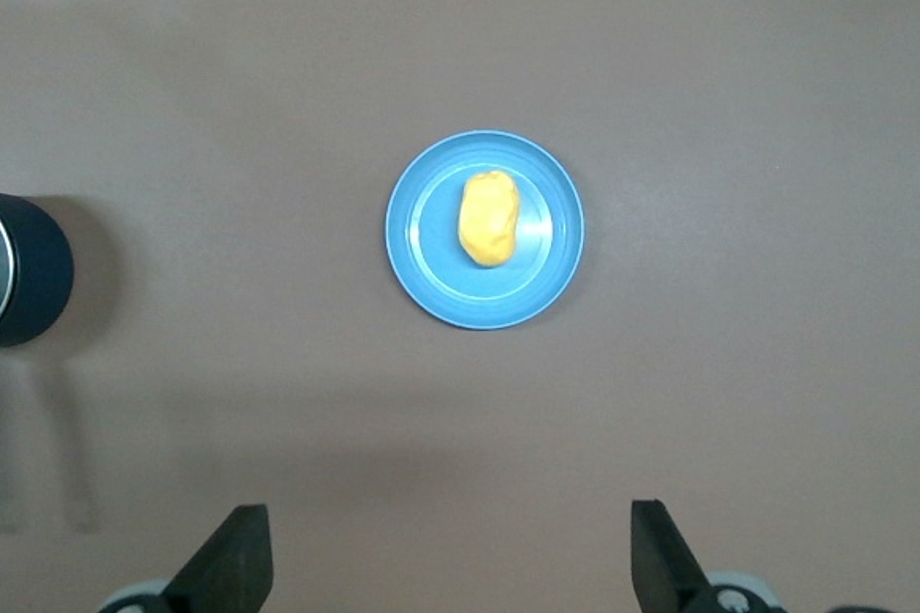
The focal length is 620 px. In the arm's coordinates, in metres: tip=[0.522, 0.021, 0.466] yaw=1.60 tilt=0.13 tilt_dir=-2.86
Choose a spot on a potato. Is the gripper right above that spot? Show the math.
Potato: at (488, 219)
Where the gripper would land: (492, 350)
Error right in the image ≈ -0.001 m
Error up in the image ≈ 0.129 m
Image right, in the arm's axes = (cos(yaw), sin(yaw)) = (cos(1.60), sin(1.60)) = (-0.029, 1.000)
Image up, in the arm's axes = (-sin(yaw), cos(yaw)) = (-1.000, -0.029)
Move = error right · image right + error up · image up = -0.001 · (-0.029, 1.000) + 0.129 · (-1.000, -0.029) = (-0.129, -0.005) m
Goal = tip + move = (0.522, 0.021) + (-0.129, -0.005) = (0.393, 0.016) m
Distance to move = √((-0.129)² + (-0.005)²) = 0.129 m
Lined up (within 0.02 m)? 0.129 ≥ 0.02, so no
